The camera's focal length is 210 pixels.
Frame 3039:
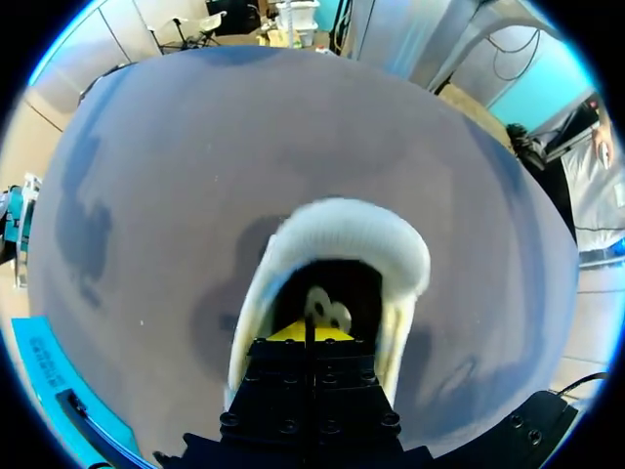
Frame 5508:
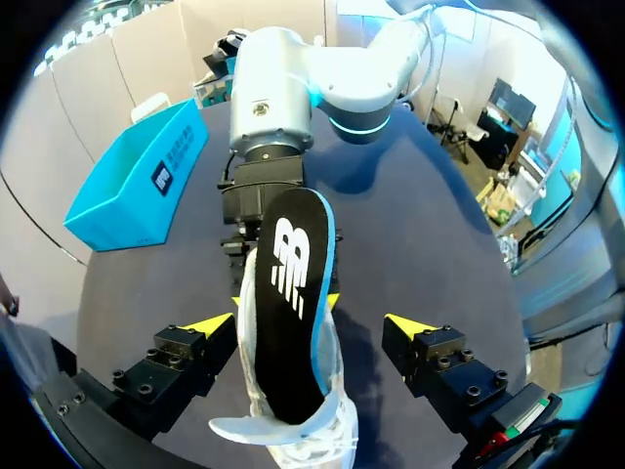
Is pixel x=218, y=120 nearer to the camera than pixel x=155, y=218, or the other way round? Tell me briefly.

Pixel x=155, y=218 sits closer.

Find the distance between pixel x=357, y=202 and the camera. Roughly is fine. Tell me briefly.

That's 34 centimeters.

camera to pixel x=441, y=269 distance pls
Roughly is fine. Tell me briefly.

Close to 27 centimeters.

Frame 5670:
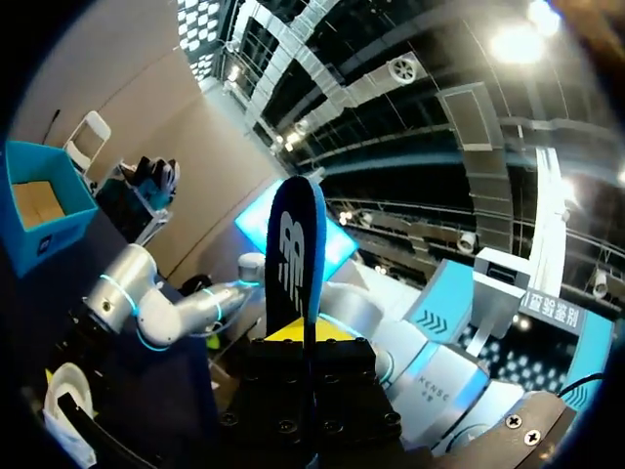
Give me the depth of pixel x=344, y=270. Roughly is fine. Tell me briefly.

Roughly 255 centimeters.

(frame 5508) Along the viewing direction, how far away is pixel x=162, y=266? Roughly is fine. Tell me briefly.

30 centimeters, roughly.

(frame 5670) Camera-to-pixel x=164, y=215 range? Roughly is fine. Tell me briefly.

Somewhere near 164 centimeters.

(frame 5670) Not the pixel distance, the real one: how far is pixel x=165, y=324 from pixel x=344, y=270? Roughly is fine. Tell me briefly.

236 centimeters

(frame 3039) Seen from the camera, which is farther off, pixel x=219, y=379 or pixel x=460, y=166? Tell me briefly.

The farther one is pixel x=460, y=166.

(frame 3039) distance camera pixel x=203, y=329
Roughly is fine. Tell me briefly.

The camera is 15 centimeters from pixel x=203, y=329.

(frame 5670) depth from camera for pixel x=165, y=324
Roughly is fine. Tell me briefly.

30 centimeters or so.

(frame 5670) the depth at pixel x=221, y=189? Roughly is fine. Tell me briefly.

Around 201 centimeters.

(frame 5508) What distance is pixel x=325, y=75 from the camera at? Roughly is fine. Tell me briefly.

About 18 centimeters.

